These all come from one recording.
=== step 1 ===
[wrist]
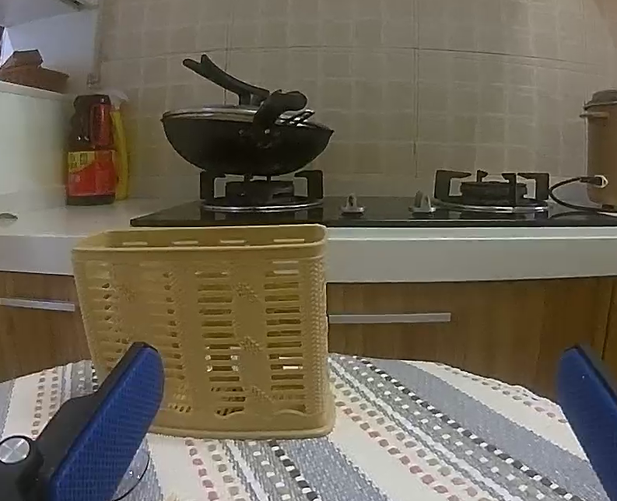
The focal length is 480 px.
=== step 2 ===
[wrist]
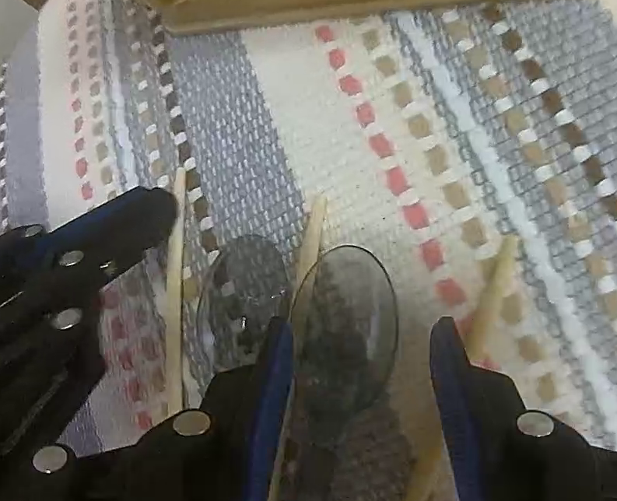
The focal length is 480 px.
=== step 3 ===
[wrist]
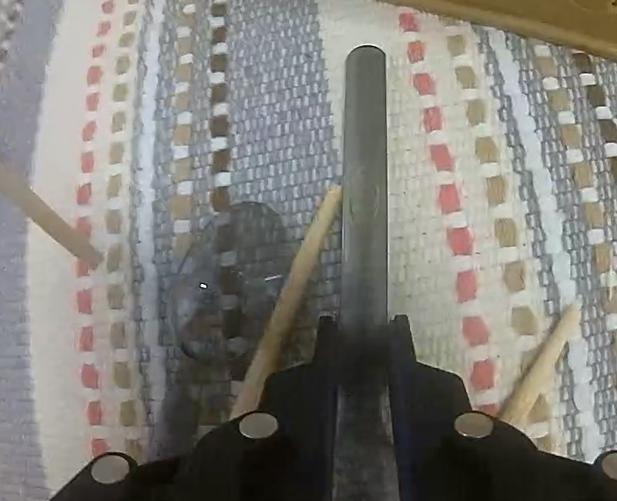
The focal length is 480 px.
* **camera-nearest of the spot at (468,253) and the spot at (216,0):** spot at (468,253)
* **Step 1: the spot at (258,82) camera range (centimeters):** 107.9
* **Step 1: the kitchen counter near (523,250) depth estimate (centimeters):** 51.4
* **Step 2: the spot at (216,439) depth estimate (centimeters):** 8.1
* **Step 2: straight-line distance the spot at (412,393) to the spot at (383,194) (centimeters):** 6.2
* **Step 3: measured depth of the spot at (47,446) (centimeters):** 14.8
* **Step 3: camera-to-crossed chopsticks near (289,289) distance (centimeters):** 13.9
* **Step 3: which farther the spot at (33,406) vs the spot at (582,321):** spot at (33,406)
